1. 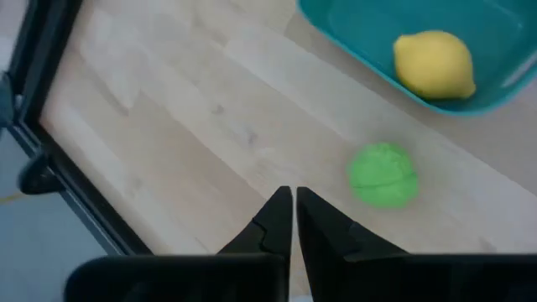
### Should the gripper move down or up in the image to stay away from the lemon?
down

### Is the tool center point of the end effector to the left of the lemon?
yes

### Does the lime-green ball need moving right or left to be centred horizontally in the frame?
left

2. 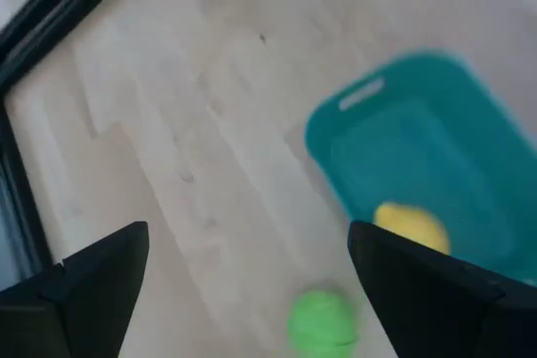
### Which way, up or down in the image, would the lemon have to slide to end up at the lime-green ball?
down

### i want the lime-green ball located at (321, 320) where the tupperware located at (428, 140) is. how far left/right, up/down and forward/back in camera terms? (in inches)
right: 3.3, then up: 4.9, then forward: 0.7

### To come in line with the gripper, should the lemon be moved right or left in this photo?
left

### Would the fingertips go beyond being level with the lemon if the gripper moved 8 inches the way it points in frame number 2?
yes

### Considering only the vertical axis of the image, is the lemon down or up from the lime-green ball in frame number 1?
up

